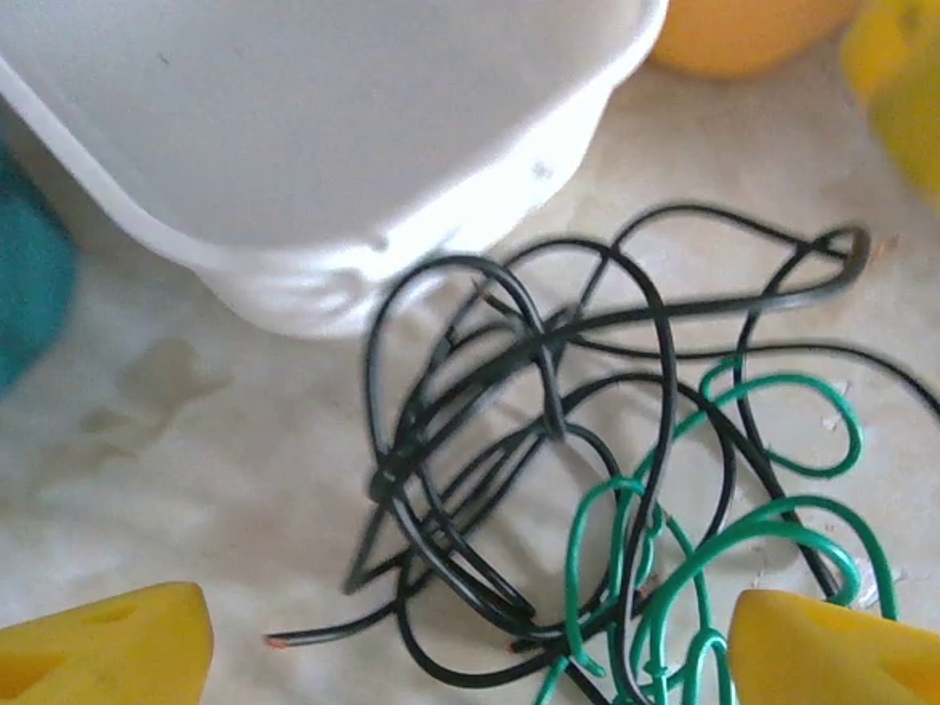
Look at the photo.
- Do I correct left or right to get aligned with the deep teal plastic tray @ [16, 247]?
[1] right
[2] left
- 2
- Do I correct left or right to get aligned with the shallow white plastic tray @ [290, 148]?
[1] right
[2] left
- 2
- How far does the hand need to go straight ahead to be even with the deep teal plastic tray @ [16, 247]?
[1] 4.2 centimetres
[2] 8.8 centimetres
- 2
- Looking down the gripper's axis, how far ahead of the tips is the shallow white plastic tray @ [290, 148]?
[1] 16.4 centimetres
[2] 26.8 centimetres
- 1
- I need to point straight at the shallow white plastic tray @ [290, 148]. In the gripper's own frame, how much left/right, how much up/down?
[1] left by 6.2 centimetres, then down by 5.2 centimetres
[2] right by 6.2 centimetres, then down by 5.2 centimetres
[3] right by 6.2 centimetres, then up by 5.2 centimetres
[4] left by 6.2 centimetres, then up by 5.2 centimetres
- 4
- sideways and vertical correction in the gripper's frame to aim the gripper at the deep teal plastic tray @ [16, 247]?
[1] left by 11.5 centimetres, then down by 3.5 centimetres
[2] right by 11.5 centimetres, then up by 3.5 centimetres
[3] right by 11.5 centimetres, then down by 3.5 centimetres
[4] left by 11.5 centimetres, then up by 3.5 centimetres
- 4
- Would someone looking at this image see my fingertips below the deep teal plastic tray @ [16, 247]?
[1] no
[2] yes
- 2
